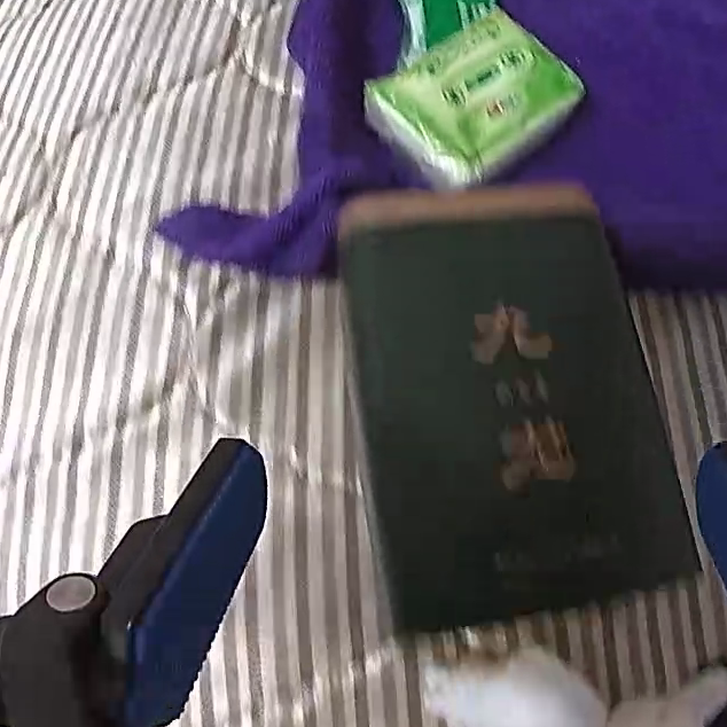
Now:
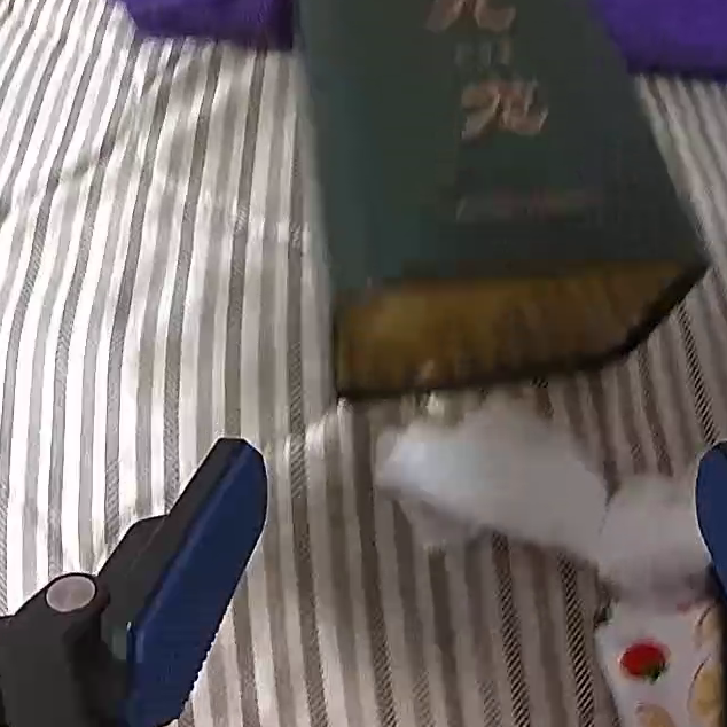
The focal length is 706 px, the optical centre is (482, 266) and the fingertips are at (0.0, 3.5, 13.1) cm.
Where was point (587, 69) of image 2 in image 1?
[615, 395]
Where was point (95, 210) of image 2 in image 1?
[165, 450]
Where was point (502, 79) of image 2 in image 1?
[537, 422]
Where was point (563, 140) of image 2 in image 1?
[591, 483]
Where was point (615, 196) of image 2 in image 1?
[634, 539]
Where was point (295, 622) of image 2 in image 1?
out of view
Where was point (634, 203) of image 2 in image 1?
[651, 542]
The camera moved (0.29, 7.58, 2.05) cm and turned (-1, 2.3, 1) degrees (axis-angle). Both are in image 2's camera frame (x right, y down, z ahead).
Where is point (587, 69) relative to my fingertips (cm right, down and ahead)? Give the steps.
Match in image 1: (615, 395)
Lens distortion: small
With the camera's turn undone = (615, 395) rotated by (1, -2.3, -1) degrees = (588, 379)
Shift in y = 379 − 69 = 310 px
Pixels from centre = 379 − 266 = 113 px
Depth = (focal length × move down − pixels from centre × move ahead) / shift = (706 × 7.58 − 113 × 2.05) / 310 = (5351.48 − 231.65) / 310 = 5119.83 / 310 = 16.5 cm
Right of the camera ≈ 2.5 cm
Down from the camera ≈ -4.8 cm
From the fingertips = (right, down, depth) − fingertips = (2.5, -4.8, 16.5) − (0.0, 3.5, 13.1) = (2.5, -8.3, 3.4) cm
Between the fingers? no
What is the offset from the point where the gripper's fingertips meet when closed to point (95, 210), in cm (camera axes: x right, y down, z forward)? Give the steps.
Match in image 1: (165, 450)
Lens distortion: too large to triangulate
Estimated depth ≈ 18.8 cm
Right of the camera ≈ -11.6 cm
Down from the camera ≈ -1.7 cm
From the fingertips = (right, down, depth) − fingertips = (-11.6, -1.7, 18.8) − (0.0, 3.5, 13.1) = (-11.6, -5.2, 5.7) cm
Between the fingers? no
